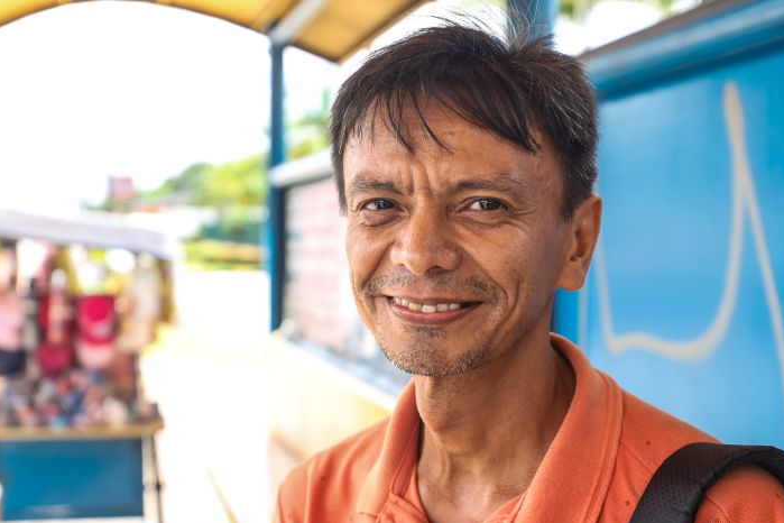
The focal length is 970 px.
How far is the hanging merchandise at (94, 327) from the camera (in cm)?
470.3
